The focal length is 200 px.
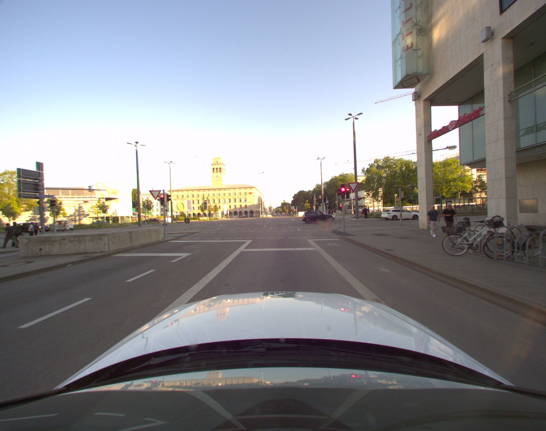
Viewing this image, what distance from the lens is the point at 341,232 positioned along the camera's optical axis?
1531 centimetres

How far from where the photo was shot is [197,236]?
48.9ft

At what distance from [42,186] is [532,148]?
1527 inches

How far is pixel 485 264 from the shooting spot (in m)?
5.44

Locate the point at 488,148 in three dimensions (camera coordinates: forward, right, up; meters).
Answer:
(10.16, 10.52, 3.24)

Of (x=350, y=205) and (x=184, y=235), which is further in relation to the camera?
(x=350, y=205)

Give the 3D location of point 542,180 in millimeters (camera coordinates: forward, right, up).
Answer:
(12789, 16639, 2105)

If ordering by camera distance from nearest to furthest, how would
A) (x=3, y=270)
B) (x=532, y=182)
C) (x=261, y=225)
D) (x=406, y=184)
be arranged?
(x=3, y=270) < (x=532, y=182) < (x=261, y=225) < (x=406, y=184)

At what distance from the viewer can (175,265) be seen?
6436 mm

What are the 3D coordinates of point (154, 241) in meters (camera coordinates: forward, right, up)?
(11.35, -6.82, -1.48)

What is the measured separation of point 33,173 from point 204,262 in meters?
26.0

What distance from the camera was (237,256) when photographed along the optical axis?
760 cm

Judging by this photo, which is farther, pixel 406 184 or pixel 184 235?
pixel 406 184

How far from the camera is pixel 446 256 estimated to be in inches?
253

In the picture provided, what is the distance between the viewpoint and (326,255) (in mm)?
7404

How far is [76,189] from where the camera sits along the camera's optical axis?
953 inches

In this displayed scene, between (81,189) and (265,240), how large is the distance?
26706 millimetres

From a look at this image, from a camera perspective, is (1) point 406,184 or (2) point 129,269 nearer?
(2) point 129,269

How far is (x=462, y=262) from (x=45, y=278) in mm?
11029

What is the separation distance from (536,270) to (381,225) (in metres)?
15.6

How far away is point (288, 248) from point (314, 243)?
1.87m

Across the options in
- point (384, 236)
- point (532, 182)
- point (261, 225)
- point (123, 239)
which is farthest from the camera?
point (261, 225)

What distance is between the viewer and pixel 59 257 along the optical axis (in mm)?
7737
